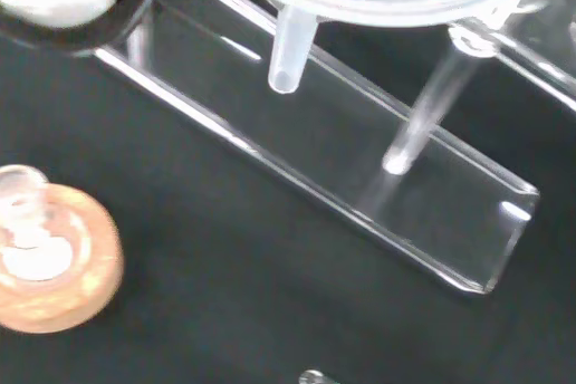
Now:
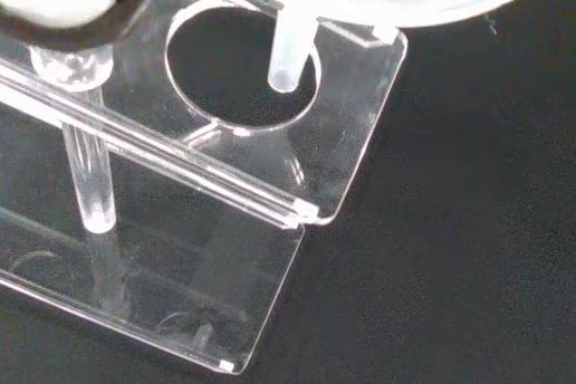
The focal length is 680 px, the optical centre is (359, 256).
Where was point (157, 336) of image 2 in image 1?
[426, 255]
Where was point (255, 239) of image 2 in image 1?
[497, 197]
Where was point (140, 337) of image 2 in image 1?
[414, 253]
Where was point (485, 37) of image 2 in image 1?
out of view
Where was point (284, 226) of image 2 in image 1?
[519, 190]
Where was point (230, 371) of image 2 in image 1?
[476, 290]
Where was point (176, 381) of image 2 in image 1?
[437, 290]
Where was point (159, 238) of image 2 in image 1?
[430, 184]
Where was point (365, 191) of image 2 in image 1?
out of view
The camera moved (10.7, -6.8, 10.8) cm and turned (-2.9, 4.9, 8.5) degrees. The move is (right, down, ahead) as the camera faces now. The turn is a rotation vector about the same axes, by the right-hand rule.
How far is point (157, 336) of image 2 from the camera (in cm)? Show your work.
In image 1: (426, 255)
Lens distortion: small
With the camera's turn undone = (426, 255) rotated by (2.9, -4.9, -8.5) degrees = (364, 215)
Parallax in x = 364 - 157 = 207 px
Pixels from centre = 364 - 359 = 5 px
Depth = (focal length * move right - pixels from centre * move ahead) / parallax = (680 * 10.7 - 5 * 10.8) / 207 = (7276 - 54) / 207 = 7222 / 207 = 34.9 cm
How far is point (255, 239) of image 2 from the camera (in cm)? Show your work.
In image 1: (497, 197)
Lens distortion: small
With the camera's turn undone = (497, 197) rotated by (2.9, -4.9, -8.5) degrees = (426, 148)
Parallax in x = 426 - 255 = 171 px
Pixels from centre = 426 - 359 = 67 px
Depth = (focal length * move right - pixels from centre * move ahead) / parallax = (680 * 10.7 - 67 * 10.8) / 171 = (7276 - 723.6) / 171 = 6552.4 / 171 = 38.3 cm
